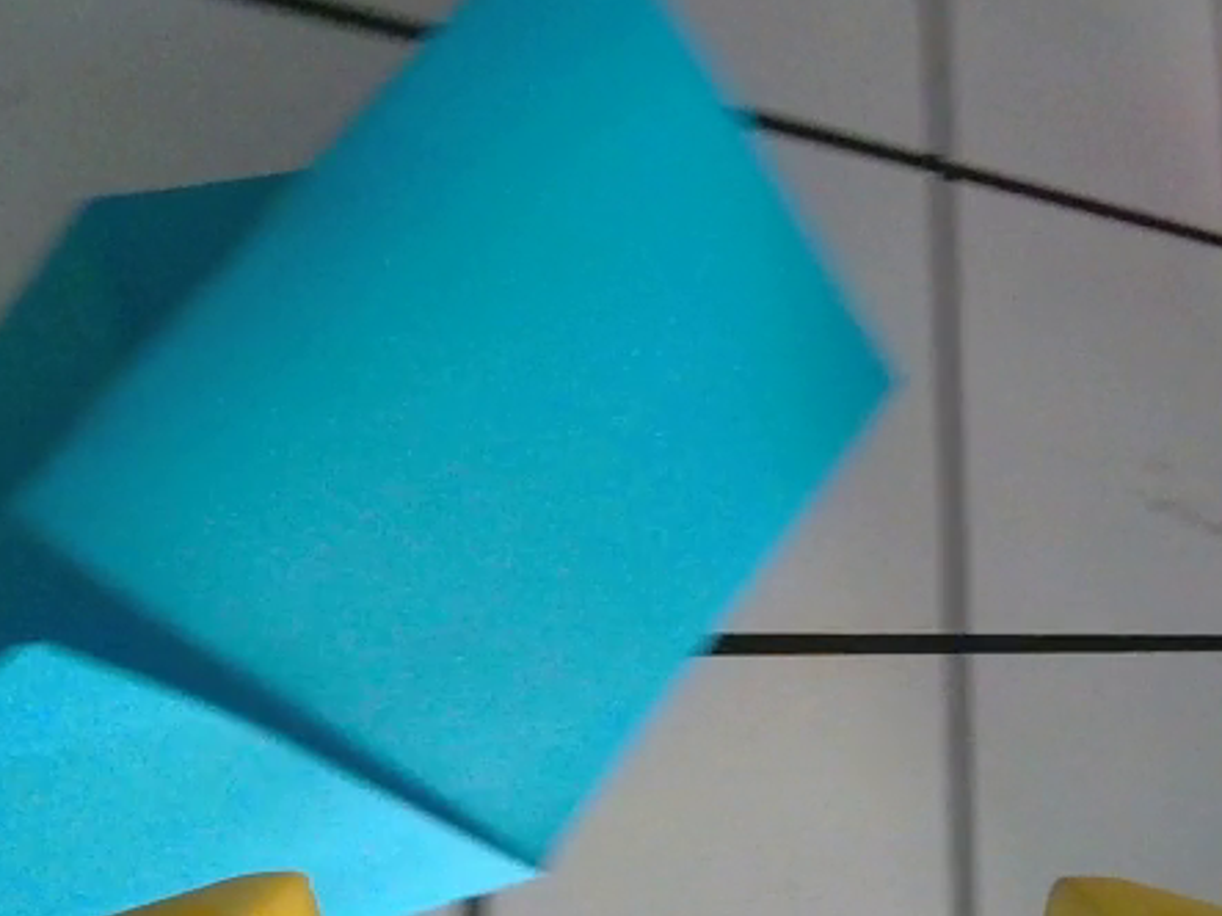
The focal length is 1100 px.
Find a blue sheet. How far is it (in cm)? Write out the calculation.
Position in the image: (451, 498)
Endpoints: (58, 243), (473, 895)
Span in pixels = √((473 - 58)² + (895 - 243)²) = 773 px
Actual span ≈ 11.2 cm
Depth = focal length × actual span / span in pixels = 1100 × 11.2 / 773 = 15.9 cm
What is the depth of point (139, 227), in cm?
15.4
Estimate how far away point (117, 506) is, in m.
0.126
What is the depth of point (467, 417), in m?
0.147
